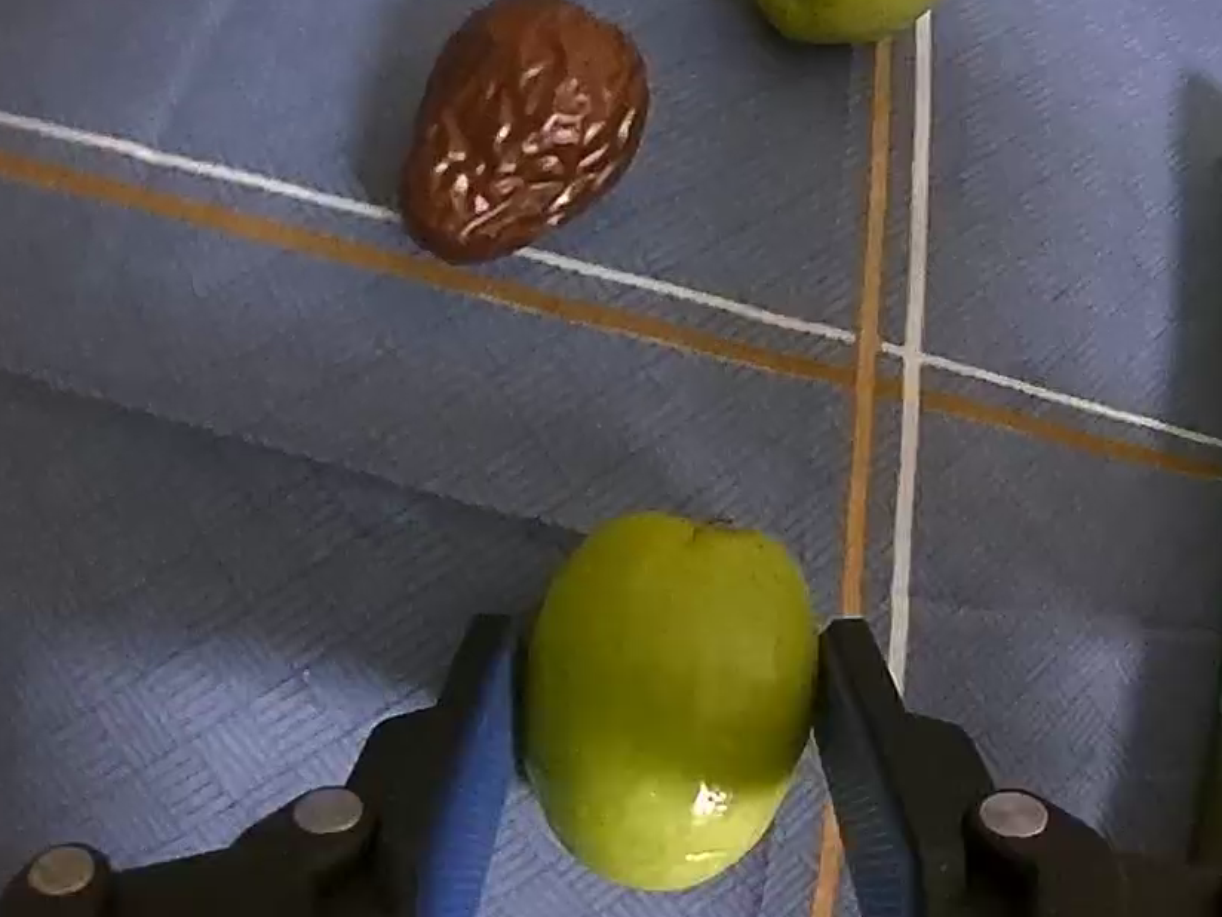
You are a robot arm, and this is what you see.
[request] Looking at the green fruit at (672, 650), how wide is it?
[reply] 3.6 centimeters
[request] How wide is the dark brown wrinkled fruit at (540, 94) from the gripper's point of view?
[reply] 3.1 centimeters
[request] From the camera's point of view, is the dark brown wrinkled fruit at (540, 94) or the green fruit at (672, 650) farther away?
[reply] the dark brown wrinkled fruit
